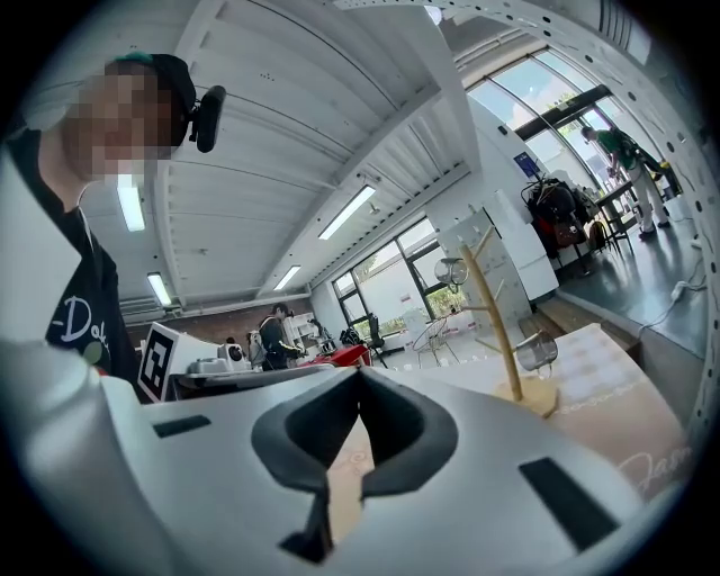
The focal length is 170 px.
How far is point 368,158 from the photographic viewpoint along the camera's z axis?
1.72 meters

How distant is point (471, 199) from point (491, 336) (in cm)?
239.7

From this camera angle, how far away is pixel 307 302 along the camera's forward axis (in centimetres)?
548.8

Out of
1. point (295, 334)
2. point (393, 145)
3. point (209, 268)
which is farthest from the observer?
point (295, 334)

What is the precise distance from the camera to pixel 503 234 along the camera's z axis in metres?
2.00

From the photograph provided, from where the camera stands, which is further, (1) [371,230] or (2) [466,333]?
(1) [371,230]

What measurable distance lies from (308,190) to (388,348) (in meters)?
3.53

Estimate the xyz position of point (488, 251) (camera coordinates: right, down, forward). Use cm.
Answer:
(197.9, -50.6, 218.0)

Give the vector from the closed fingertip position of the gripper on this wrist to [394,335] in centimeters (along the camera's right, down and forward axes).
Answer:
(83.8, 111.9, 365.6)

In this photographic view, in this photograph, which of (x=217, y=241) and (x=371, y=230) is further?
(x=371, y=230)

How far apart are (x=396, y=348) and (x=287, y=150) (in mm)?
3969

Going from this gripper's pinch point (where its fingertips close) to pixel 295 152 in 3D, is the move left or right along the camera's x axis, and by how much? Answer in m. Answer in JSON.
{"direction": "left", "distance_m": 0.669}

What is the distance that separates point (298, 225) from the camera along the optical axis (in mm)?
2610

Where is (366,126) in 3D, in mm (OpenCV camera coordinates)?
(90, -1747, 1472)

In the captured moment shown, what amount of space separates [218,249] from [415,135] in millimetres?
3387

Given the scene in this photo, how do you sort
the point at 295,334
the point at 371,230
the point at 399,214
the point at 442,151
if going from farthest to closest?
1. the point at 295,334
2. the point at 371,230
3. the point at 399,214
4. the point at 442,151

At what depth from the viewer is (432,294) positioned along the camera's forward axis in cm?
350.0

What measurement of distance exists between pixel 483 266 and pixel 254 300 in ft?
16.97

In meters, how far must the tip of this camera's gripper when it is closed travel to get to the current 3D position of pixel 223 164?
2.16

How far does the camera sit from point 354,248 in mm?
4219

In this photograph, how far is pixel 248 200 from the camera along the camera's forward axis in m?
1.80

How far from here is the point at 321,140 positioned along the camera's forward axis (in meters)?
1.47

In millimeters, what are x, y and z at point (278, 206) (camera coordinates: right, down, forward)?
(-1114, -1099, 2132)

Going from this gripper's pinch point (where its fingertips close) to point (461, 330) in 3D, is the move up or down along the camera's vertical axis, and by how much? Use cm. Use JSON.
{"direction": "down", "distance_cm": 75.7}

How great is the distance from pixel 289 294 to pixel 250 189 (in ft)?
12.07

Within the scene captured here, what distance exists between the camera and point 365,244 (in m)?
4.02

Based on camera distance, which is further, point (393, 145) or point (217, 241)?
point (217, 241)
